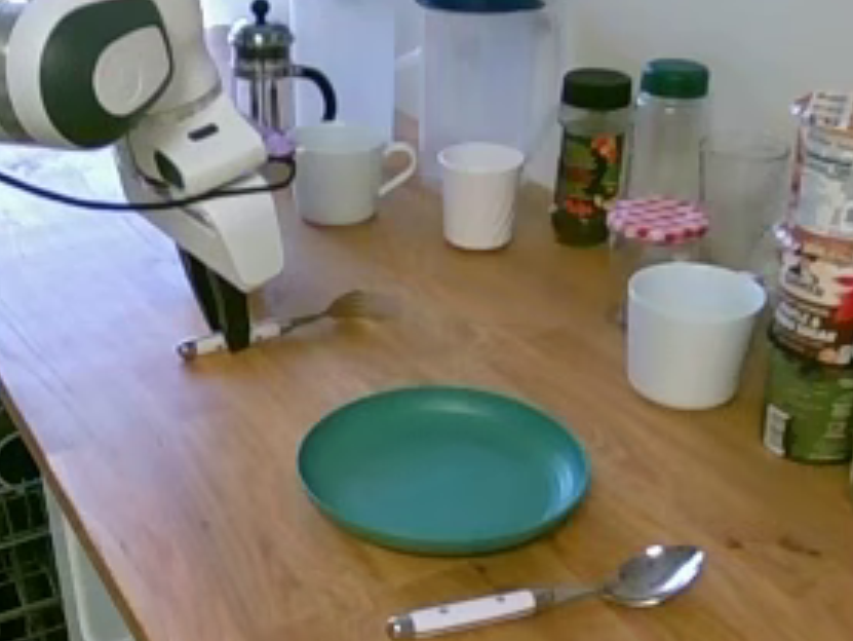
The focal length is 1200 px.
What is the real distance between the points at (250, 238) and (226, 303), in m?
0.107
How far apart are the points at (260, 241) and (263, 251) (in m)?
0.007
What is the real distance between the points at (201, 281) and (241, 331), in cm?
5.0
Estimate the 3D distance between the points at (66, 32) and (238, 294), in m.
0.266
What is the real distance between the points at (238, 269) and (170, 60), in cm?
14.4
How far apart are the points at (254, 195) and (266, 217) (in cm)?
1.7
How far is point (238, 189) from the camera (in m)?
0.820
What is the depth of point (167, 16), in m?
0.777
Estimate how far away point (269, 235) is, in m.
0.836
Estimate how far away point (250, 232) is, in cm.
82.8
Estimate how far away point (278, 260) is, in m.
0.848
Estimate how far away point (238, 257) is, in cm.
83.0
